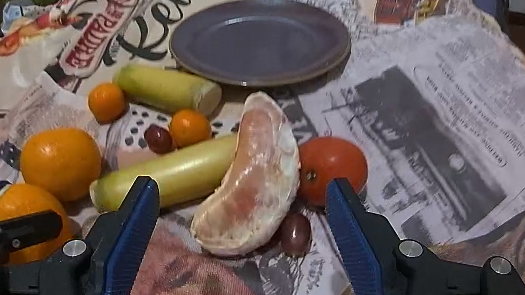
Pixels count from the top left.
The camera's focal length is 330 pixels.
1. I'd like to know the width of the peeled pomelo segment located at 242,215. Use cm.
Around 4.4 cm across.
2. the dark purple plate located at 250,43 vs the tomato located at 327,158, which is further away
I think the dark purple plate.
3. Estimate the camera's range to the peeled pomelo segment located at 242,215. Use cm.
Somewhere near 18.7 cm.
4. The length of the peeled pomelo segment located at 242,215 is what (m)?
Roughly 0.097 m.
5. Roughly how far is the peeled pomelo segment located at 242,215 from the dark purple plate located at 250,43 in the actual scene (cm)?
22.1 cm
